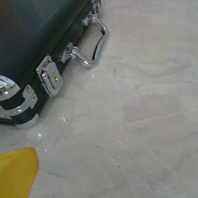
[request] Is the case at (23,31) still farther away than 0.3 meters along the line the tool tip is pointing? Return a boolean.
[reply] False
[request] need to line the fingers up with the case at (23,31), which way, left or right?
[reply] Left
